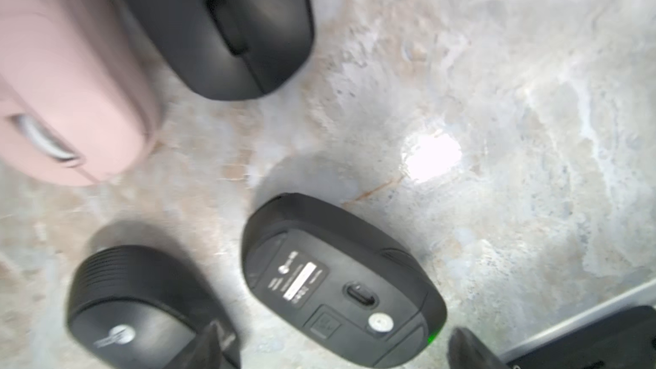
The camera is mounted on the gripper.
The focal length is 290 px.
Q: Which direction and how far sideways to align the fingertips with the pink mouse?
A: left 9.7 cm
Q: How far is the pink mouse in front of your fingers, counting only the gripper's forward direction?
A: 3.4 cm
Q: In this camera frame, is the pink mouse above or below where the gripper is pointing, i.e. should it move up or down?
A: up
